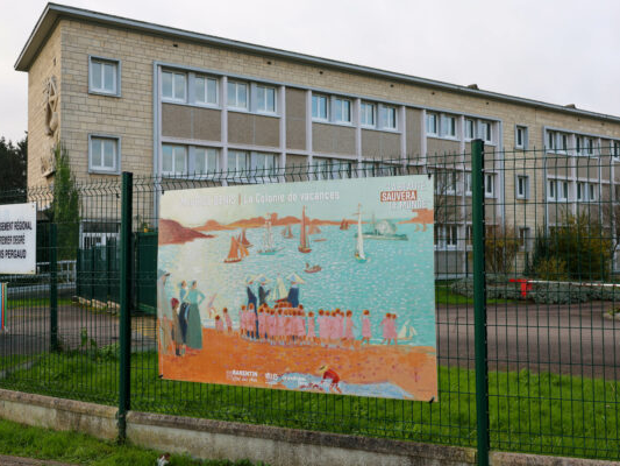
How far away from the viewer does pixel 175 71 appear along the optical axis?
29.0 metres

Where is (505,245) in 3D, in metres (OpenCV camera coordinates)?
(1.49, 0.09, 4.81)

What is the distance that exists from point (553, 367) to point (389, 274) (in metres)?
5.23

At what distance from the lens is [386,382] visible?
486cm

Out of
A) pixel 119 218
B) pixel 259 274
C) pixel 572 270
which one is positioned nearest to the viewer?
pixel 572 270

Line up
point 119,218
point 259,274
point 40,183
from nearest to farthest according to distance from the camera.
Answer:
1. point 259,274
2. point 119,218
3. point 40,183

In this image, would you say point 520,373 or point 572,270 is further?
point 520,373

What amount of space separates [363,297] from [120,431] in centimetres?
269

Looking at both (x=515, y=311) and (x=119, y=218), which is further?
(x=119, y=218)

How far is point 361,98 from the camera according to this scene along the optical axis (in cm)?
3495

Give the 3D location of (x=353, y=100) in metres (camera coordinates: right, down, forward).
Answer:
(2.39, -7.33, 34.98)

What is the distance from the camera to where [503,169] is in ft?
15.5

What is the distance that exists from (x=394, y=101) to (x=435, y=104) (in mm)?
3372

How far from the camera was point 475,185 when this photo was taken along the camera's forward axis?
4.74 metres

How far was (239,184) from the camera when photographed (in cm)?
563

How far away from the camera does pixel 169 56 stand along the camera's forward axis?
28596 mm

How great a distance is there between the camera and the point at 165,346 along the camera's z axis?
5795 millimetres

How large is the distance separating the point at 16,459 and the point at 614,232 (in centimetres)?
526

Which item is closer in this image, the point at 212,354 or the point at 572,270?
the point at 572,270

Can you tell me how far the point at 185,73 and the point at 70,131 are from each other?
20.7 ft

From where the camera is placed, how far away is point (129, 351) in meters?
6.06

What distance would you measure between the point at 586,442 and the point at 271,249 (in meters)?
2.98

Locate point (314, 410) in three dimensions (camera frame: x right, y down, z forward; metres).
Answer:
(0.04, 1.70, 6.02)
